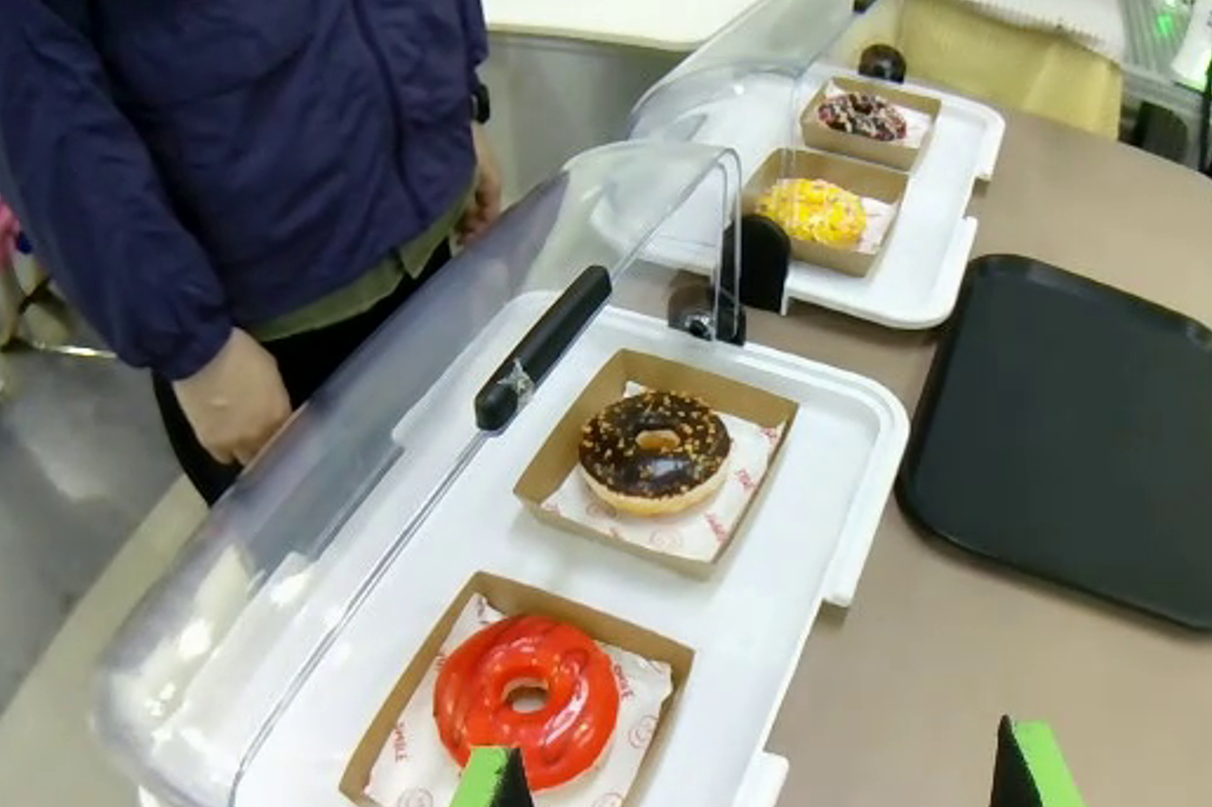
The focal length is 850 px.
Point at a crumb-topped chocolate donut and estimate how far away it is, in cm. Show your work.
Location: (657, 448)
Edges: (580, 452), (728, 452)
Apparent size = 728 - 580 = 148 px
Real size ≈ 9.0 cm
Depth = focal length × real size / apparent size = 850 × 9.0 / 148 = 51.7 cm
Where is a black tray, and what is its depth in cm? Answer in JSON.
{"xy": [1081, 450], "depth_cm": 57.3}
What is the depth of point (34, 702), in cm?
129.5
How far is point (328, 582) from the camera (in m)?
0.275
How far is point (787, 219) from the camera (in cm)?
68.1
